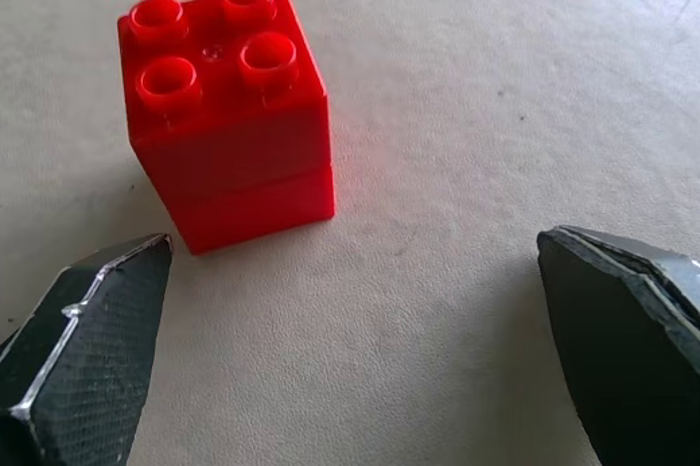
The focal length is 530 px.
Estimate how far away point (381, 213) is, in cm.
10.6
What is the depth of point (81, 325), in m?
0.066
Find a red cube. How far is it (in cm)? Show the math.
Position in the image: (222, 86)
Edge pixels: (129, 137), (321, 86)
Span in the image = √((321 − 129)² + (137 − 86)²) = 199 px
True span ≈ 3.0 cm
Distance from the camera = focal length × true span ÷ span in the image = 530 × 3.0 ÷ 199 = 8.0 cm
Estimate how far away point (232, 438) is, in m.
0.085
